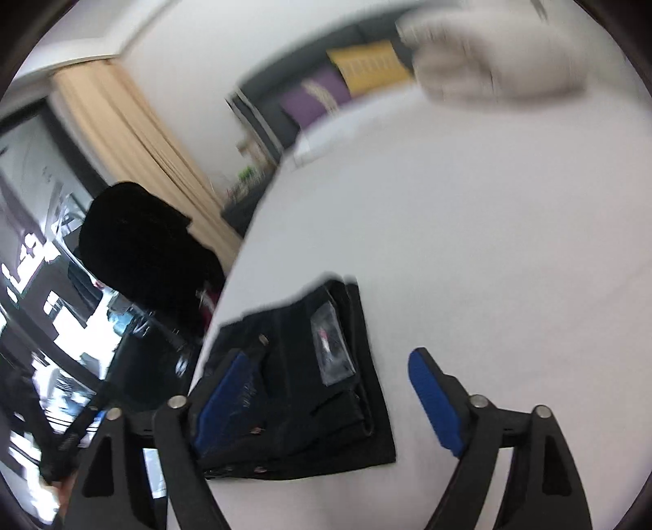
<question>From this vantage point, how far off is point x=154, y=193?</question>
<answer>Around 129.4 centimetres.</answer>
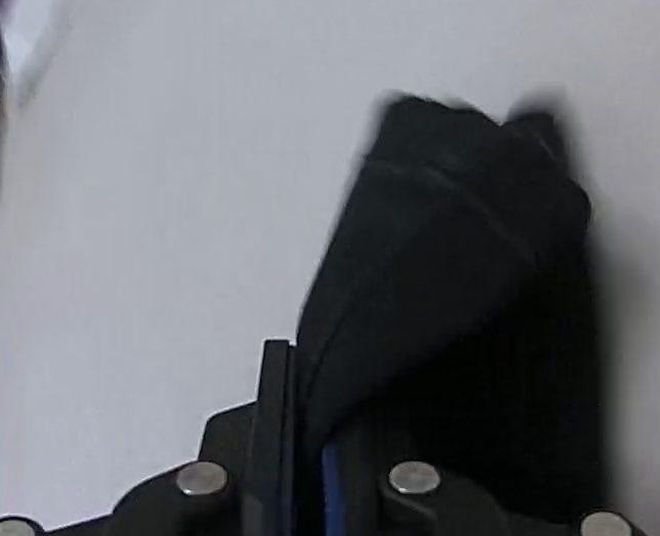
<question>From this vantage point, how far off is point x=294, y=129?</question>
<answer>Around 33.6 centimetres.</answer>
